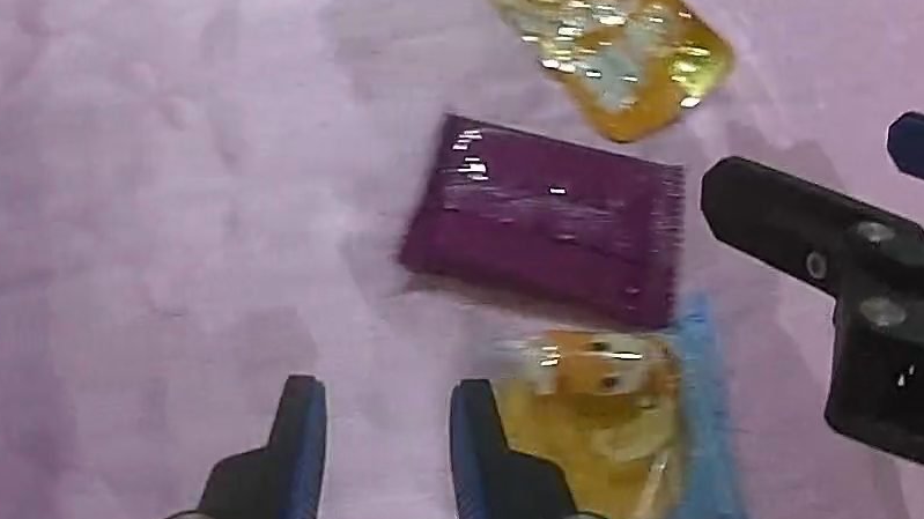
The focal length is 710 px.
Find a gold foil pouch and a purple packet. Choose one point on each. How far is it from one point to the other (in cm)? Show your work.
Gold foil pouch: pixel (604, 32), depth: about 23.4 cm
Purple packet: pixel (546, 235), depth: about 19.0 cm
Offset across the image: about 7.6 cm
Depth offset = 23.4 - 19.0 = 4.4 cm
Straight-line distance = sqrt(offset across the image^2 + depth offset^2) = sqrt(7.6^2 + 4.4^2) = 8.8 cm
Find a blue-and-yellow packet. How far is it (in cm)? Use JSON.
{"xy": [650, 431], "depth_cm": 16.7}
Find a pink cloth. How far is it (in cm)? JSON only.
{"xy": [95, 84], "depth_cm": 22.0}
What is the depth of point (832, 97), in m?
0.234
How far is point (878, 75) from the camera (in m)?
0.242
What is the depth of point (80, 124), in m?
0.213
